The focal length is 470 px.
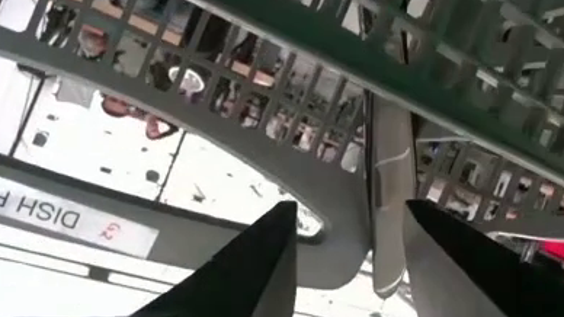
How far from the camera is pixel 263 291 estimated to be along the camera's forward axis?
0.214 feet

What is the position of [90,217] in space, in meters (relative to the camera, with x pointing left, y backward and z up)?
(0.060, -0.154, -0.019)

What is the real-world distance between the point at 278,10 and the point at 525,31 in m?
0.060

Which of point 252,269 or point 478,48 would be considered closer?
point 252,269

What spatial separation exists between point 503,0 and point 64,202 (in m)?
0.136

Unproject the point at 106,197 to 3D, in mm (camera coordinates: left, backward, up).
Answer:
(56, -155, -12)

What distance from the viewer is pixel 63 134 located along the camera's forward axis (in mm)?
3533

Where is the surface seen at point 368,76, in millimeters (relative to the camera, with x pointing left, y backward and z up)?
(-17, -89, 16)

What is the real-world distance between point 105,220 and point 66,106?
3754mm

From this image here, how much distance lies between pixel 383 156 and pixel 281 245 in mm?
73

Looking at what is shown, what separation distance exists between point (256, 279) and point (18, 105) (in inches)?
144.91

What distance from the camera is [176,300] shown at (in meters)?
0.064

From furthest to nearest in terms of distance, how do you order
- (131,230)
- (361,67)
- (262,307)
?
(131,230) > (361,67) > (262,307)

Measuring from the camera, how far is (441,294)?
0.084 meters

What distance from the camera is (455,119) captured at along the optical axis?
0.328 feet

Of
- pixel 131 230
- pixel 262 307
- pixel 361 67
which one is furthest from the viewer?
pixel 131 230

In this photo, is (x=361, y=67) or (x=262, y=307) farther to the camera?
(x=361, y=67)

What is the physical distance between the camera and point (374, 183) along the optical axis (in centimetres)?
14.8

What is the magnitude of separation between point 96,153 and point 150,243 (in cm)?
367.4

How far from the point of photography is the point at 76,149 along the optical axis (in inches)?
139.76

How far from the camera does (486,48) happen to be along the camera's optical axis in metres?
0.097

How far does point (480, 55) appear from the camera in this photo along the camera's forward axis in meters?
0.097

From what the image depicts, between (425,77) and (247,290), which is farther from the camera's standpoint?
(425,77)
